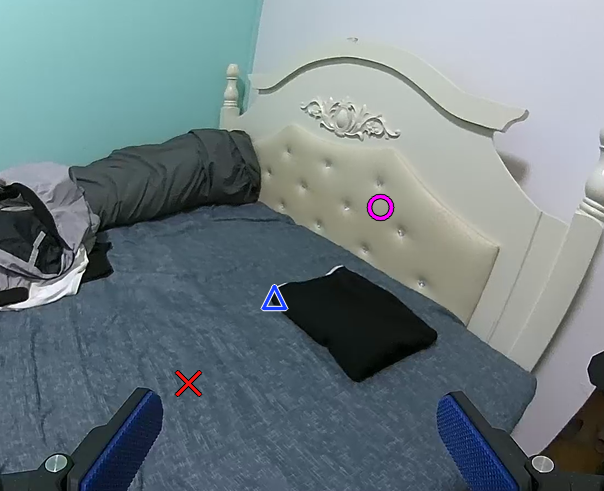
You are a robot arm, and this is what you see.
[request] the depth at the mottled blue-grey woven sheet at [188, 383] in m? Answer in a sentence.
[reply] The mottled blue-grey woven sheet at [188, 383] has a depth from the camera of 0.522 m.
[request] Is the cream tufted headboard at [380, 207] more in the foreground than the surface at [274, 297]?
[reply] no
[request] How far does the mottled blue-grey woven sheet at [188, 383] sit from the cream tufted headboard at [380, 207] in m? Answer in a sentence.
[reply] The Euclidean distance from the cream tufted headboard at [380, 207] to the mottled blue-grey woven sheet at [188, 383] measures 0.616 m.
